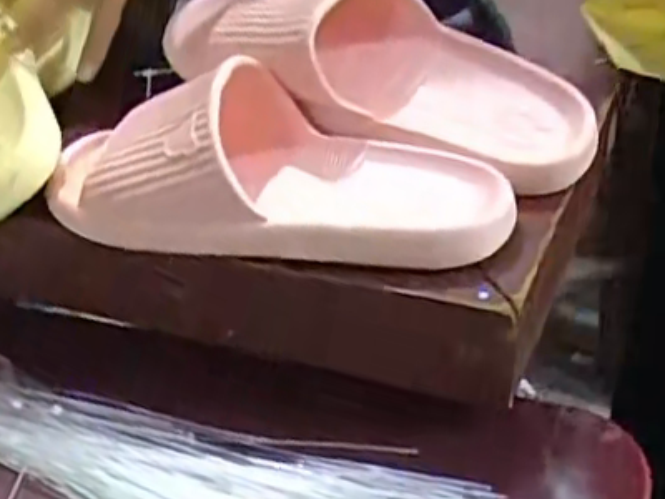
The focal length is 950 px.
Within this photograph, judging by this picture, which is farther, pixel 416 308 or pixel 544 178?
pixel 544 178

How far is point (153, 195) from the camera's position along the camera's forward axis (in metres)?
0.48

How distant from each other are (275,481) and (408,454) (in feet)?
0.21

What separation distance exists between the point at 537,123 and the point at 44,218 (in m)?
0.28

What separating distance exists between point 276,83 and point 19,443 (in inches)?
9.05

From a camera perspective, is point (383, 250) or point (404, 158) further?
point (404, 158)

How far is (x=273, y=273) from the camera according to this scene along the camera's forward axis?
0.47m

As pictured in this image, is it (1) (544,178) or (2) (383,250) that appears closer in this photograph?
(2) (383,250)

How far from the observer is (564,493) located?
441mm

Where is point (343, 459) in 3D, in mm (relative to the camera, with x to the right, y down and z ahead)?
(5, 103, 466)

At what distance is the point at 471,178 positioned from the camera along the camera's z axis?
0.50 m

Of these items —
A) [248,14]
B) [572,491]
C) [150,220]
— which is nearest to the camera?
[572,491]

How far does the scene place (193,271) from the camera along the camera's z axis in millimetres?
491

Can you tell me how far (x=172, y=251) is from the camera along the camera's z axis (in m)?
0.49

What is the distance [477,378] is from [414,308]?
4.8cm

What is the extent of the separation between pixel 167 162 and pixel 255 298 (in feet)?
0.27

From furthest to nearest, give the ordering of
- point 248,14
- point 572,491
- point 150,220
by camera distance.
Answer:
1. point 248,14
2. point 150,220
3. point 572,491

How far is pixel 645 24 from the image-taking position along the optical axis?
2.172 feet

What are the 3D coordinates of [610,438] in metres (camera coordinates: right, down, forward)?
(0.139, 0.094, 0.468)

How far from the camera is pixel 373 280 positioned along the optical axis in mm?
461

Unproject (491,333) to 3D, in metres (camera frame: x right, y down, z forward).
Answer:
(0.075, 0.040, 0.445)

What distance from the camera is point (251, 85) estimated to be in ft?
1.71

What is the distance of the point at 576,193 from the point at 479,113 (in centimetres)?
8.5
